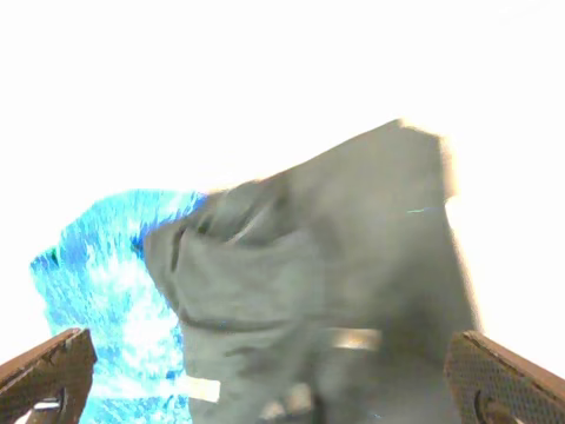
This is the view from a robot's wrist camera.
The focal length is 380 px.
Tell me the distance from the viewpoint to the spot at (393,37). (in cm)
32.8
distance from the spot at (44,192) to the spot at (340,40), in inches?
12.0
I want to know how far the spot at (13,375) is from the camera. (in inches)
2.6
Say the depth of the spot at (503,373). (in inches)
2.9
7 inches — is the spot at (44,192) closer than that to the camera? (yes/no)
No.
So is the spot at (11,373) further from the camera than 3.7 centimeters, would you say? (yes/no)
Yes.
